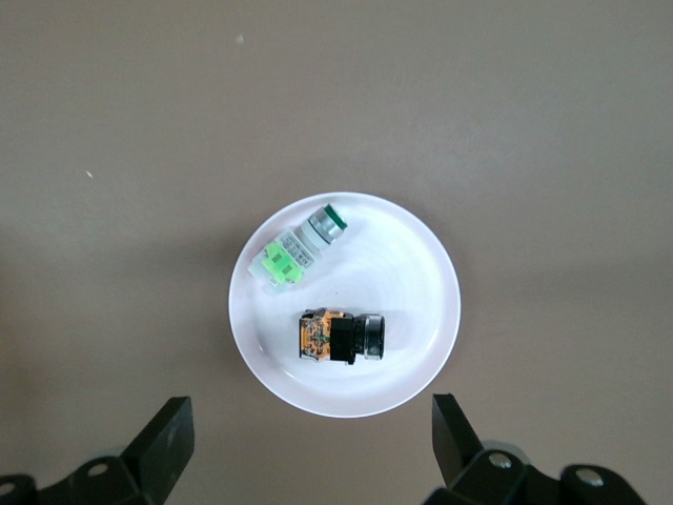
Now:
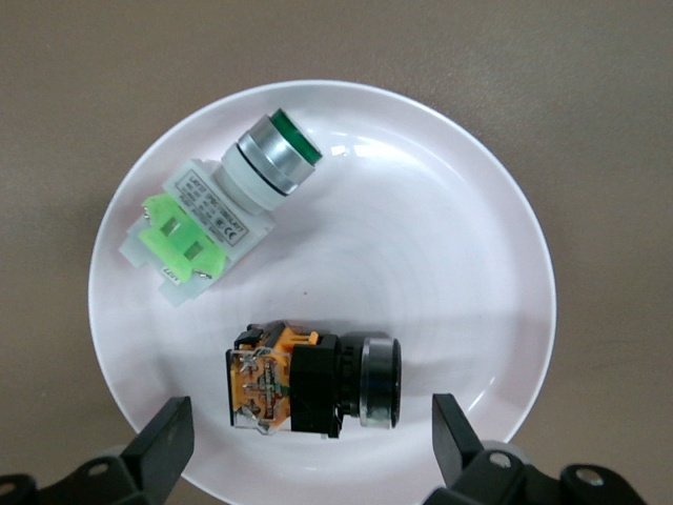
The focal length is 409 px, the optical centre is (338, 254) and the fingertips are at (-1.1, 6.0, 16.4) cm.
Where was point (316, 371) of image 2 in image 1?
[343, 329]
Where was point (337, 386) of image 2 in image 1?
[353, 337]
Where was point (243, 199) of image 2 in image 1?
[311, 245]
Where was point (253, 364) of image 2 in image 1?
[312, 325]
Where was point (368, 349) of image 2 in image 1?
[368, 321]
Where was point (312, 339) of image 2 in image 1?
[341, 315]
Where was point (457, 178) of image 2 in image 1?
[413, 237]
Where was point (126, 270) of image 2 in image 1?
[246, 279]
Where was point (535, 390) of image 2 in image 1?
[450, 345]
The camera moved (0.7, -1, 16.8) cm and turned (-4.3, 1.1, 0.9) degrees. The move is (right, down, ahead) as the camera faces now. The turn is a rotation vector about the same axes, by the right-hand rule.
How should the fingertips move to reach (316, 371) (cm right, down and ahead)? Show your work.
Match in image 1: (343, 329)
Lens distortion: small
Corrected for the turn = (343, 329) rotated by (4.3, -1.1, -0.9) degrees = (336, 298)
Parallax in y = 298 - 371 = -73 px
Pixels from centre = 298 - 254 = 44 px
Depth = (focal length × move down - pixels from centre × move ahead) / parallax = (409 × (-1) - 44 × 16.8) / (-73) = (-409 - 739.2) / (-73) = -1148.2 / (-73) = 15.7 cm
Right of the camera = (x - centre x) × depth / focal length = (316 - 338) × 15.7 / 409 = -0.8 cm
Down from the camera = (y - centre y) × depth / focal length = (371 - 254) × 15.7 / 409 = 4.5 cm
Offset = (right, down, depth) - fingertips = (-0.8, 4.5, 15.7) - (-1.1, 6.0, 16.4) = (0.3, -1.5, -0.7) cm
Would the fingertips close on that exact spot? maybe
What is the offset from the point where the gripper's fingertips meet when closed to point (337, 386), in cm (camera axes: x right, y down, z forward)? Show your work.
Match in image 1: (353, 337)
Lens distortion: small
Corrected for the turn = (353, 337) rotated by (4.3, -1.1, -0.9) degrees = (346, 305)
Parallax in y = 305 - 386 = -81 px
Pixels from centre = 305 - 254 = 51 px
Depth = (focal length × move down - pixels from centre × move ahead) / parallax = (409 × (-1) - 51 × 16.8) / (-81) = (-409 - 856.8) / (-81) = -1265.8 / (-81) = 15.6 cm
Right of the camera = (x - centre x) × depth / focal length = (337 - 338) × 15.6 / 409 = 0.0 cm
Down from the camera = (y - centre y) × depth / focal length = (386 - 254) × 15.6 / 409 = 5.0 cm
Offset = (right, down, depth) - fingertips = (0.0, 5.0, 15.6) - (-1.1, 6.0, 16.4) = (1.1, -1.0, -0.8) cm
Would the fingertips close on that exact spot? yes
